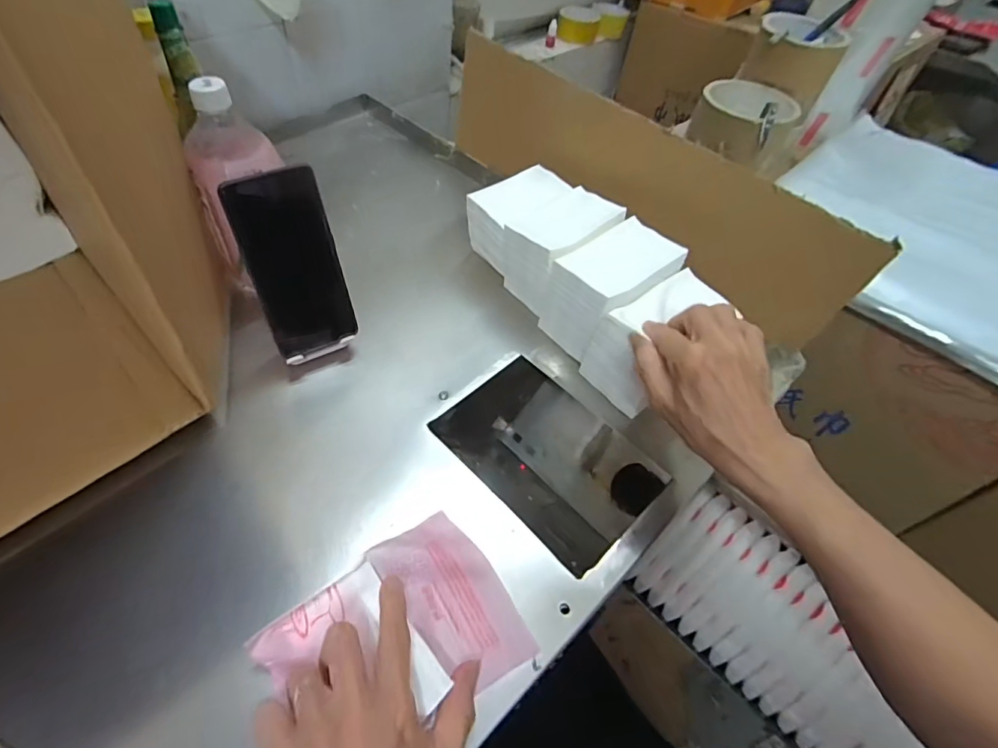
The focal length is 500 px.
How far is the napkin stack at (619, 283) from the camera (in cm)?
47.7
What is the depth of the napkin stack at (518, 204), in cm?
56.3
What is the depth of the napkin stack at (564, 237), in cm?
51.9
